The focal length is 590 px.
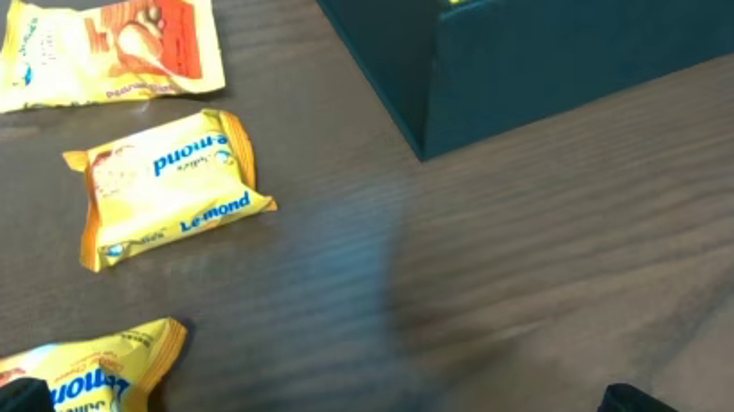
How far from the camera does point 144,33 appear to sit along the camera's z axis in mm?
272

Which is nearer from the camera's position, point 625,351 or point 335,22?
point 625,351

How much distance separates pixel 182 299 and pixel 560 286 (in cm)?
14.6

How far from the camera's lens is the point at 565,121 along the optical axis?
278 millimetres

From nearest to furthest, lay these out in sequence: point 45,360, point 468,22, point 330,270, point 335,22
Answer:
1. point 45,360
2. point 468,22
3. point 330,270
4. point 335,22

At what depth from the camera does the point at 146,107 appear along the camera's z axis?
0.29 m

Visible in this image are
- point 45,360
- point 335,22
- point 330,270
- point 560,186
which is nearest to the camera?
point 45,360

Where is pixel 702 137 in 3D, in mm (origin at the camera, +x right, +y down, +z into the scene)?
(148, -30, 271)

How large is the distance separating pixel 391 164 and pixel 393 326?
0.256 feet

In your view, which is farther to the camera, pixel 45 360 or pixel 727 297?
pixel 727 297

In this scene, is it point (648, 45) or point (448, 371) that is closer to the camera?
point (448, 371)

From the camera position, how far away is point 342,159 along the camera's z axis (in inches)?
10.48

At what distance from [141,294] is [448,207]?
0.13 meters

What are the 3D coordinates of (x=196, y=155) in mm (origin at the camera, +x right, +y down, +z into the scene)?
(-70, -21, 237)

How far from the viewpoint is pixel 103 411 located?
6.94 inches

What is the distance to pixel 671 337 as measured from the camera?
0.22m

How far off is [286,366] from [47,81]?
0.19 meters

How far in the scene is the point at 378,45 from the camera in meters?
0.27

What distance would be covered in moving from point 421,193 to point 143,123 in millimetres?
141

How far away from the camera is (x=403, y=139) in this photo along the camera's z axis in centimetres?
27.3

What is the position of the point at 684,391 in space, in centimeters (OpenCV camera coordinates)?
(10.7, 6.3, 20.5)

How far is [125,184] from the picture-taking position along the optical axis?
0.23 m
